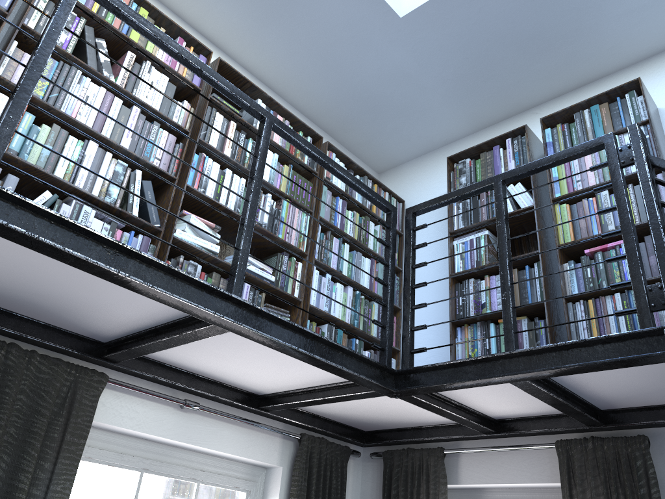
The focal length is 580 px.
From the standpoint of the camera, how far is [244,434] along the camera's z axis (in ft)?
9.68

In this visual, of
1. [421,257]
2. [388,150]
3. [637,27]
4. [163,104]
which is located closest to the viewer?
[163,104]

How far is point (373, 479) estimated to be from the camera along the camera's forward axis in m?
3.44

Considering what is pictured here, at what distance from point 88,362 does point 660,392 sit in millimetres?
2392

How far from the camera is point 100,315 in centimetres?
216

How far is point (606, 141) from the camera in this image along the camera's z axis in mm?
2291

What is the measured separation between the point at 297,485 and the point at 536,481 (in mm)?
1200

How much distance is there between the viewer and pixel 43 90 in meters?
2.37

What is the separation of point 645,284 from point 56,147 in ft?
7.51

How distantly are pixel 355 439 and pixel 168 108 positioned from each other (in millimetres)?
2166

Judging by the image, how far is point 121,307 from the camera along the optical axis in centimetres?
207

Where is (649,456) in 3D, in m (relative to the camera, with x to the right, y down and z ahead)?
(1.36, 0.98, 2.46)

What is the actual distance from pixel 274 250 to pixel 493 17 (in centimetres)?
182

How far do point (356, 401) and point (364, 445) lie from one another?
2.45 feet

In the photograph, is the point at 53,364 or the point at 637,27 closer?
the point at 53,364

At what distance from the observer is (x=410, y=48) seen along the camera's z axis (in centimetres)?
351

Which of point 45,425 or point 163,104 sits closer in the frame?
point 45,425

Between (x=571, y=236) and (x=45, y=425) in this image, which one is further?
(x=571, y=236)

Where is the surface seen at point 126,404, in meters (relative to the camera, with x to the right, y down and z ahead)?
(-0.90, 0.78, 2.53)

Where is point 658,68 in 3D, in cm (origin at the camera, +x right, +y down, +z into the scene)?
(190, -92, 334)

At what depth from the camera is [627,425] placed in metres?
2.57

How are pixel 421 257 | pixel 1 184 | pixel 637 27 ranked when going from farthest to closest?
pixel 421 257 → pixel 637 27 → pixel 1 184

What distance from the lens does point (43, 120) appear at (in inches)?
95.8
